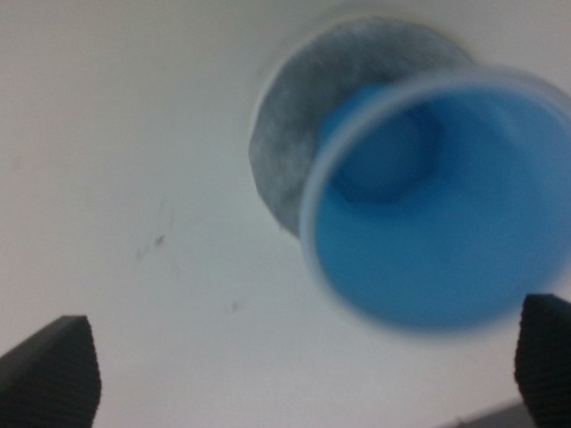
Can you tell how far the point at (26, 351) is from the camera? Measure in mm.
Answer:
Looking through the camera, the point at (26, 351) is about 95 mm away.
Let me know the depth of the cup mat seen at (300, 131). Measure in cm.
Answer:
Looking through the camera, the cup mat seen at (300, 131) is about 20.3 cm away.
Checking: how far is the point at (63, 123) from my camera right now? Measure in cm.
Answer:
The camera sees the point at (63, 123) at a depth of 19.9 cm.
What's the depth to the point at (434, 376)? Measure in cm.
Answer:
From the viewpoint of this photo, the point at (434, 376) is 24.4 cm away.
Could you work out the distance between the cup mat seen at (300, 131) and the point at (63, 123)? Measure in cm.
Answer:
The point at (63, 123) lies at a distance from the cup mat seen at (300, 131) of about 8.7 cm.
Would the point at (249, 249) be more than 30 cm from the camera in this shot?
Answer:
No
